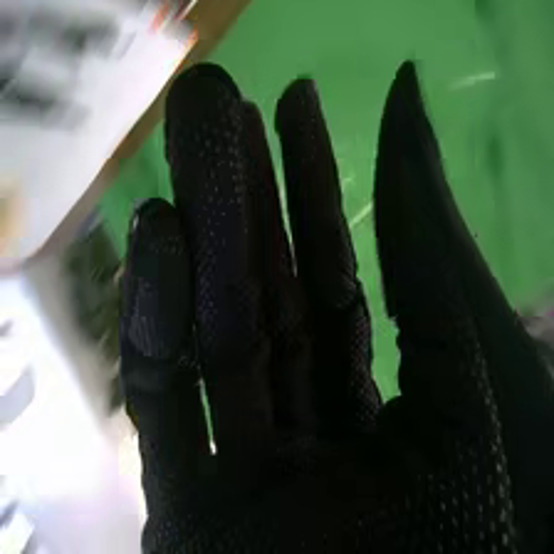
Input: Report the depth value at the spot at pixel [87, 48].
A: 219 mm
B: 854 mm
C: 433 mm
D: 111 mm
Output: A
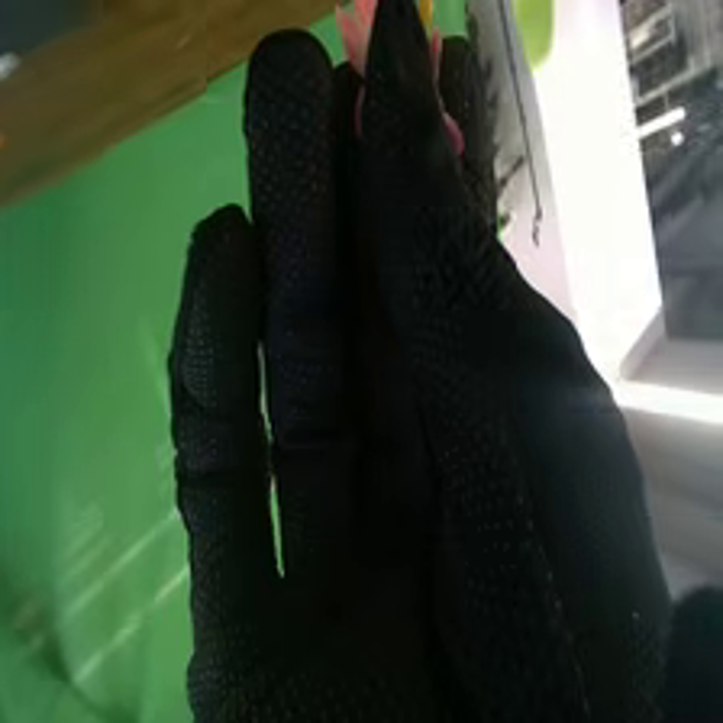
Input: Report the depth value at the spot at pixel [130, 311].
A: 962 mm
B: 580 mm
C: 350 mm
D: 211 mm
Output: C
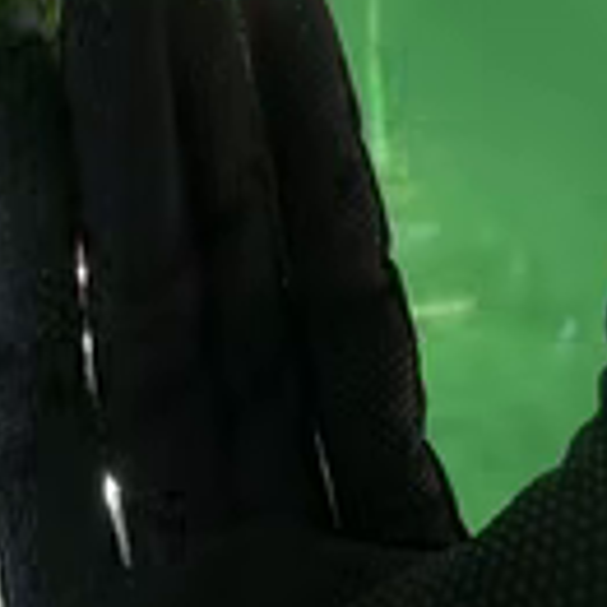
Input: Report the depth value at the spot at pixel [447, 25].
A: 336 mm
B: 518 mm
Output: B
